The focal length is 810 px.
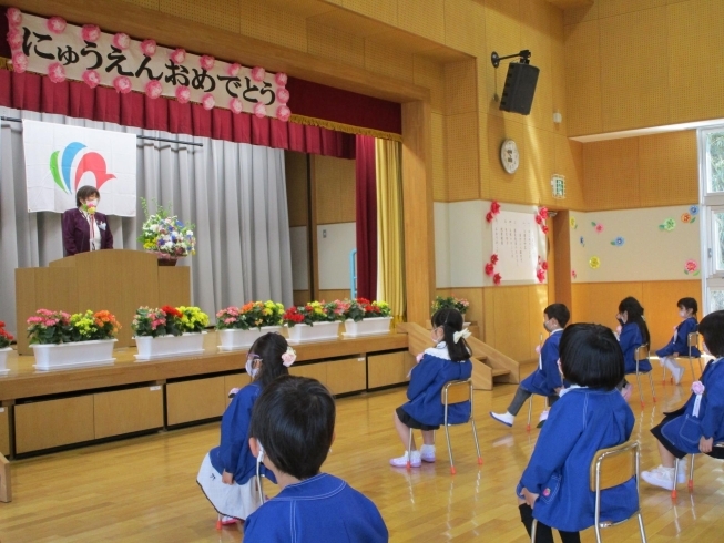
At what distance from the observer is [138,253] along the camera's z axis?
7852 mm

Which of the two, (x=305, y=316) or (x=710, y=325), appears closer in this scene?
(x=710, y=325)

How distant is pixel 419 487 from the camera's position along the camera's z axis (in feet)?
15.6

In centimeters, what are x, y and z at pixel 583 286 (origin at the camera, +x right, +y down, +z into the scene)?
(339, 23, 1234)

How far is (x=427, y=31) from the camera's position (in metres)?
9.02

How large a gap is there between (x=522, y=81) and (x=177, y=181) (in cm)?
490

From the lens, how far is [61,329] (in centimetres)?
609

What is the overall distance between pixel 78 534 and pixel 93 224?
16.1ft

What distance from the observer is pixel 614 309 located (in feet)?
39.5

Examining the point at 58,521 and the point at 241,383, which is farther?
the point at 241,383

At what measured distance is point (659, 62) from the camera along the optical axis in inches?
435

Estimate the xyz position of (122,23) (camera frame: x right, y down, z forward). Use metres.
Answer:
(-1.95, -2.02, 6.58)

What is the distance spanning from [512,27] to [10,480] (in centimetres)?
837

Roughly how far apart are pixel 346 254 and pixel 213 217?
2.01 metres

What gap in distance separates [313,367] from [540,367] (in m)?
2.73

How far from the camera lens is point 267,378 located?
11.8 feet

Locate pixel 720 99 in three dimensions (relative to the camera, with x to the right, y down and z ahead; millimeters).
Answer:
(4689, -2257, 10578)

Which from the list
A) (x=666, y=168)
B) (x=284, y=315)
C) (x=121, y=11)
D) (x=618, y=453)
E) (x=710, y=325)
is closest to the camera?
(x=618, y=453)

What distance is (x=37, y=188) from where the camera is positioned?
9.41 m

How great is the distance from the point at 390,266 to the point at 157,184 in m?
3.44

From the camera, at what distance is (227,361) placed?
7.11 meters

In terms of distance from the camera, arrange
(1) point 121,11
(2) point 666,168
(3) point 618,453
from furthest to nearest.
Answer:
1. (2) point 666,168
2. (1) point 121,11
3. (3) point 618,453

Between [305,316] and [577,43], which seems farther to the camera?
[577,43]
